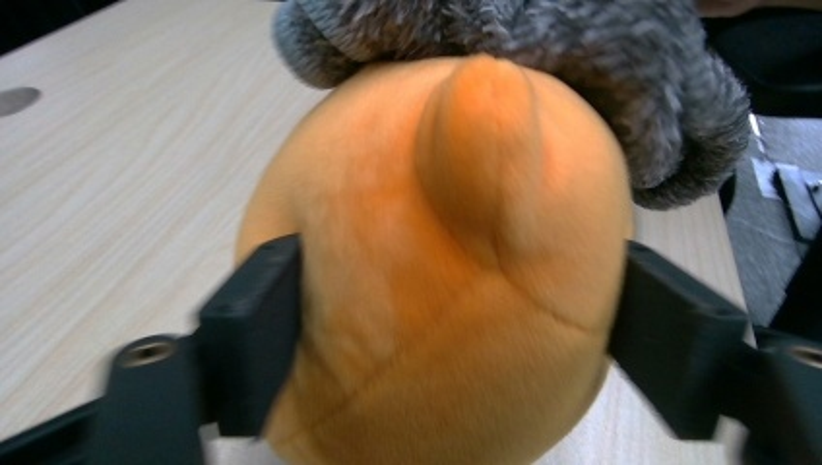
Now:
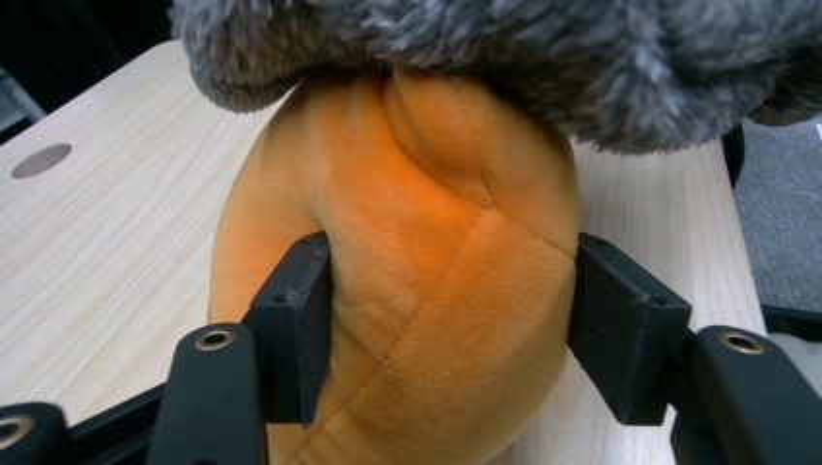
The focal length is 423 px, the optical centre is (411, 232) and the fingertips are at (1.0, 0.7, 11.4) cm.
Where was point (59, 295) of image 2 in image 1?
[37, 249]
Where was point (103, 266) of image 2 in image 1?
[90, 223]
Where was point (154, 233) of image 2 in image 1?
[147, 193]
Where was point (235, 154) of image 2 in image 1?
[234, 121]
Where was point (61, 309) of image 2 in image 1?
[40, 264]
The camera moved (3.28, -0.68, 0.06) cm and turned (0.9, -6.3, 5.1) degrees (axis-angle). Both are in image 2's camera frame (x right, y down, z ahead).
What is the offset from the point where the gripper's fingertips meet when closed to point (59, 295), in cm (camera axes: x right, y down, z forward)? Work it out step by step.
In image 1: (37, 249)
Lens distortion: small
With the camera's turn undone = (37, 249) rotated by (-0.9, 6.3, -5.1) degrees = (115, 282)
Shift in x = 115 − 59 = 56 px
Pixels from centre = 115 − 411 = -296 px
Depth = (focal length × move right − pixels from centre × move ahead) ÷ shift = (423 × 3.28 − (-296) × 0.06) ÷ 56 = (1387.44 − (-17.76)) ÷ 56 = 1405.2 ÷ 56 = 25.1 cm
Right of the camera ≈ -21.2 cm
Down from the camera ≈ 3.8 cm
From the fingertips = (right, down, depth) − fingertips = (-21.2, 3.8, 25.1) − (1.0, 0.7, 11.4) = (-22.2, 3.1, 13.7) cm
If I closed now, would that point be between the fingertips? no
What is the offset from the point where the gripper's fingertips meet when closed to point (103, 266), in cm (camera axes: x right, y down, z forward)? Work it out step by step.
In image 1: (90, 223)
Lens distortion: small
With the camera's turn undone = (90, 223) rotated by (-0.9, 6.3, -5.1) degrees = (158, 255)
Shift in x = 158 − 103 = 55 px
Pixels from centre = 158 − 411 = -253 px
Depth = (focal length × move right − pixels from centre × move ahead) ÷ shift = (423 × 3.28 − (-253) × 0.06) ÷ 55 = (1387.44 − (-15.18)) ÷ 55 = 1402.62 ÷ 55 = 25.5 cm
Right of the camera ≈ -18.7 cm
Down from the camera ≈ 2.1 cm
From the fingertips = (right, down, depth) − fingertips = (-18.7, 2.1, 25.5) − (1.0, 0.7, 11.4) = (-19.7, 1.4, 14.1) cm
If I closed now, would that point be between the fingertips? no
